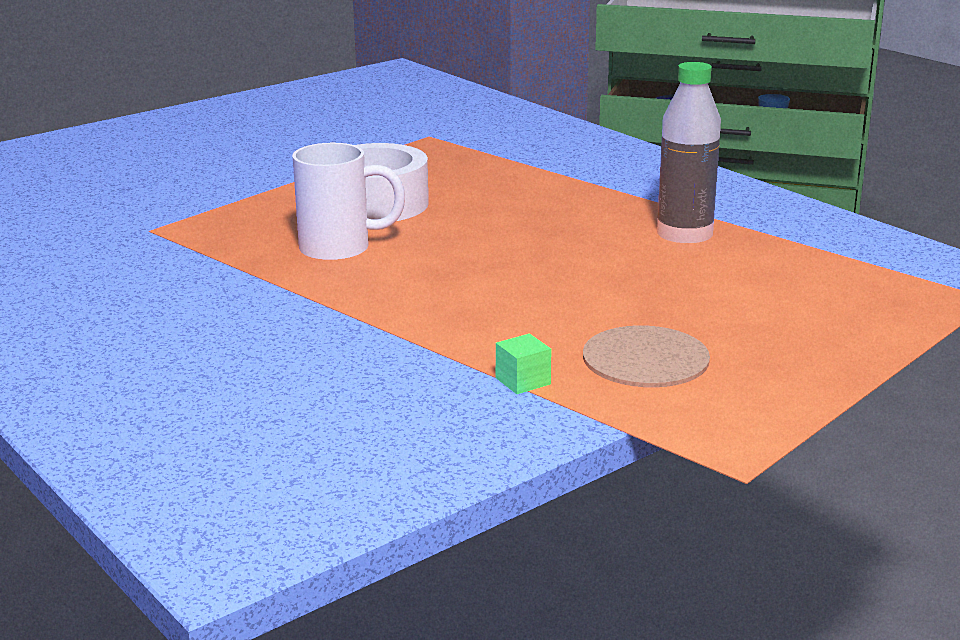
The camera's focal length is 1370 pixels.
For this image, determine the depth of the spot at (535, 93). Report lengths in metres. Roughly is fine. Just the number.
2.6
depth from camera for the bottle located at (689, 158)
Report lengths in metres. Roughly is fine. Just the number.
1.3
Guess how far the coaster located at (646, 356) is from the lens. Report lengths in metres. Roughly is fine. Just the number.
1.1
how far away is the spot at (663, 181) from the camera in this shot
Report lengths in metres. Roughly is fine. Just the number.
1.3
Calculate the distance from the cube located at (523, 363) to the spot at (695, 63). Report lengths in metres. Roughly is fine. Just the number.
0.4
